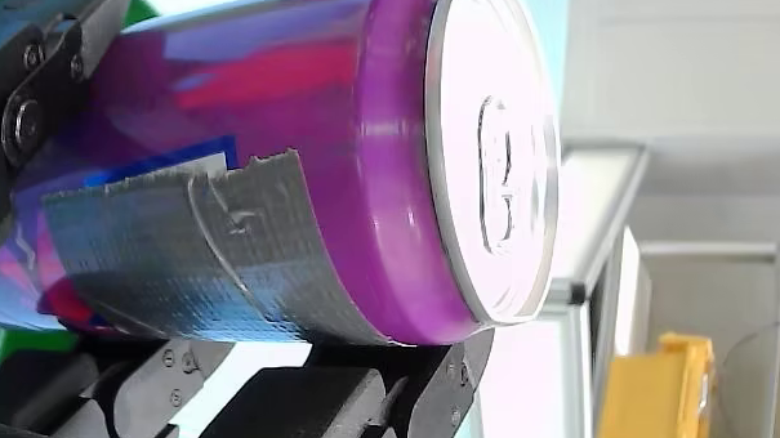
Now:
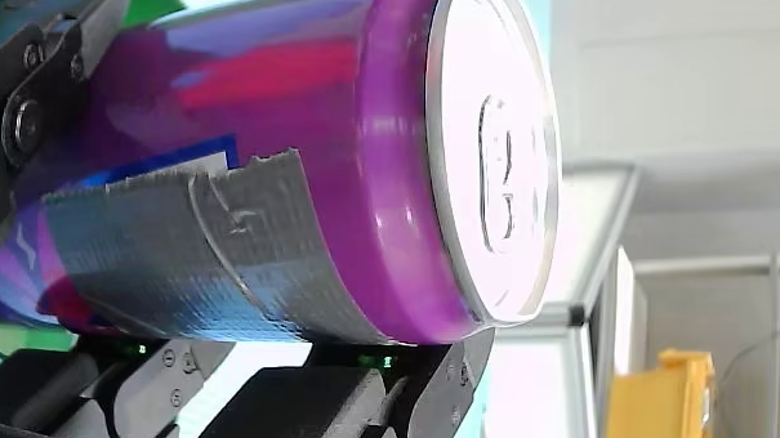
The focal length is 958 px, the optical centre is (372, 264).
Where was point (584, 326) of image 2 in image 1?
[585, 305]
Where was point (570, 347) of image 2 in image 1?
[569, 326]
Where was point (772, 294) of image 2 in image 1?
[776, 283]
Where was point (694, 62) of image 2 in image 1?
[708, 46]
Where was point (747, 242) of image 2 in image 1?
[753, 229]
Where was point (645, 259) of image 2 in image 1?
[651, 240]
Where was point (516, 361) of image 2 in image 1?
[514, 336]
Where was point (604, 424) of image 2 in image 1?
[600, 404]
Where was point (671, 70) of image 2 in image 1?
[685, 52]
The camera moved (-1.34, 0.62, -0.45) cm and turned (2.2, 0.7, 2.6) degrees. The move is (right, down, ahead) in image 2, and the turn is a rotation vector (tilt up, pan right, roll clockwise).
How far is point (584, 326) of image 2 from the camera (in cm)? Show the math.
Same point in image 1: (585, 305)
Lens distortion: small
Corrected for the turn = (585, 305) rotated by (-2.2, -0.7, -2.6) degrees = (576, 332)
Parallax in x = 576 - 584 = -8 px, too small to triangulate
Depth by eye ≈ 129.9 cm
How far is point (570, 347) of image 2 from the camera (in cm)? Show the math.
Same point in image 1: (569, 326)
Lens distortion: small
Corrected for the turn = (569, 326) rotated by (-2.2, -0.7, -2.6) degrees = (561, 354)
Parallax in x = 561 - 570 = -9 px, too small to triangulate
Depth by eye ≈ 129.9 cm
